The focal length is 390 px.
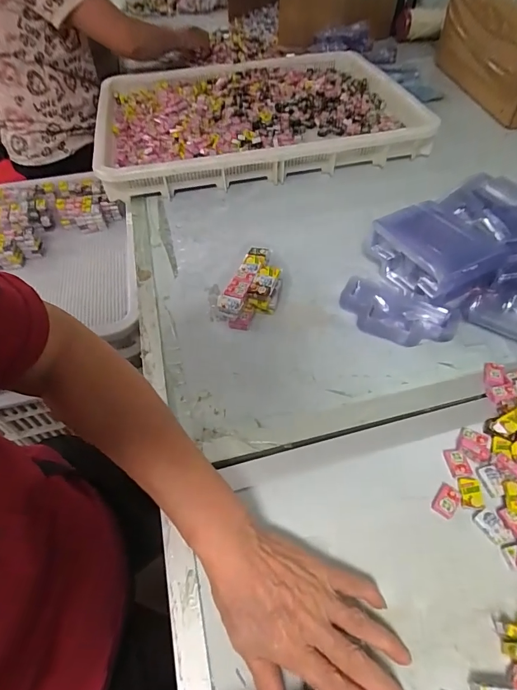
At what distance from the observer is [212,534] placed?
295mm

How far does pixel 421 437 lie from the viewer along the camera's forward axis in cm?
39.8

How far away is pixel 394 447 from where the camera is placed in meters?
0.391

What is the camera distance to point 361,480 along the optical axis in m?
0.369

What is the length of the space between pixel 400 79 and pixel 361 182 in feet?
1.203

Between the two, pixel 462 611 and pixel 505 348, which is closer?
pixel 462 611

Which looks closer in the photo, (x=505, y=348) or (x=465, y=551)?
(x=465, y=551)

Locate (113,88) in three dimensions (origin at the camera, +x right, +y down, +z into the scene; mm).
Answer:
(-329, -581, 889)

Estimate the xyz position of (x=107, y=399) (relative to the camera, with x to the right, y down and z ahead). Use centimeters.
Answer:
(-12.1, 4.4, 31.4)

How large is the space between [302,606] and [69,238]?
0.780m

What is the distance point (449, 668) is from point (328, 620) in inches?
3.83

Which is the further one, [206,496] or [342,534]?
[342,534]

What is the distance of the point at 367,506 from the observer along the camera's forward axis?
35.4 cm

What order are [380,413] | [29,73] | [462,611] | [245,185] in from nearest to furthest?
[462,611], [380,413], [245,185], [29,73]

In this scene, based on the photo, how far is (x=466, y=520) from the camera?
0.344 metres

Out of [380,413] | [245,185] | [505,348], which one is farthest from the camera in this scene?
[245,185]

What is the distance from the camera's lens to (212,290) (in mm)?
548

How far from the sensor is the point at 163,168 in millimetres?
636

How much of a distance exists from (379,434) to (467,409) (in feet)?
0.335

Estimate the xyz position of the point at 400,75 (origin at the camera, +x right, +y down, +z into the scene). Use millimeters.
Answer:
(331, -628, 916)

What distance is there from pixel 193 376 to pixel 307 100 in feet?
2.227

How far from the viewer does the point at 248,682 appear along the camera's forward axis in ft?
0.947

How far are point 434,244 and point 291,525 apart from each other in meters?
0.373
